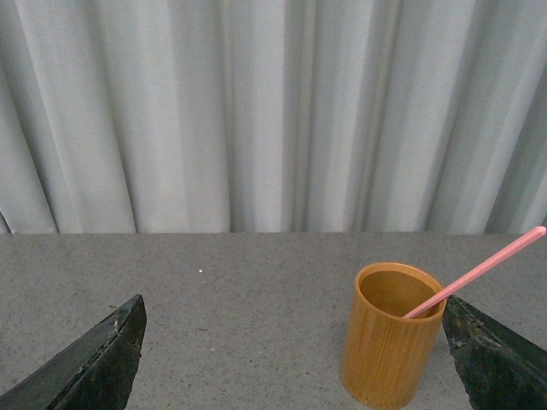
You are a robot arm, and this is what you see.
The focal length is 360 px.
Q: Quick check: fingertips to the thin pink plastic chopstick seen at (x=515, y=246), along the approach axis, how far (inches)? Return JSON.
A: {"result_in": 6.2}
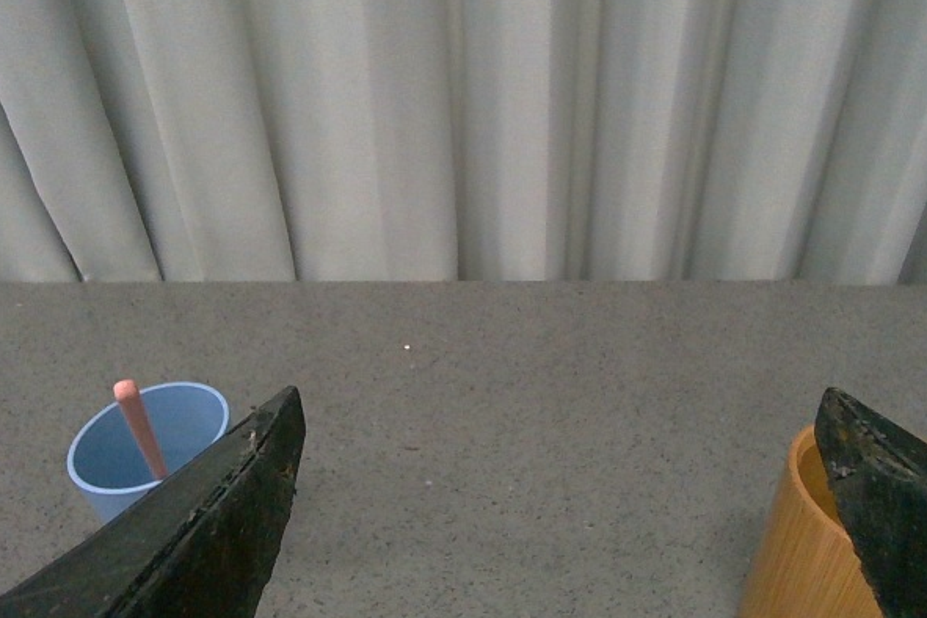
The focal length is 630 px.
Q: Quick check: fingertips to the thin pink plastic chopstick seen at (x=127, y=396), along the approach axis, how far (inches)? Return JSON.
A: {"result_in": 3.6}
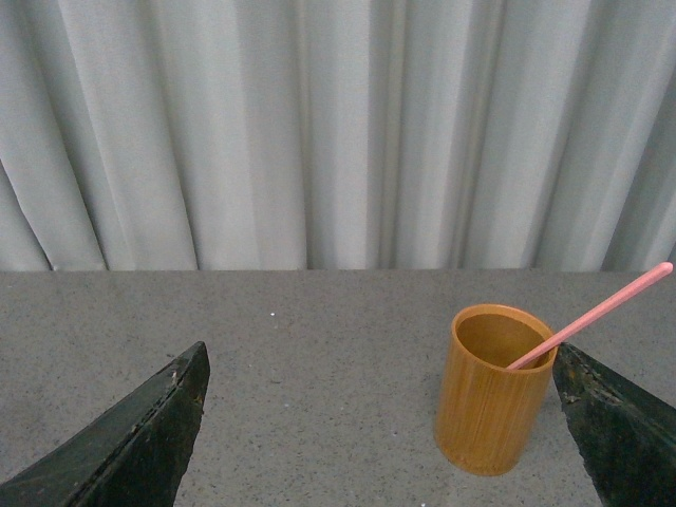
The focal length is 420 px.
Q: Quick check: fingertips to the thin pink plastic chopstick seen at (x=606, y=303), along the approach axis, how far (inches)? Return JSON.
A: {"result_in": 6.4}
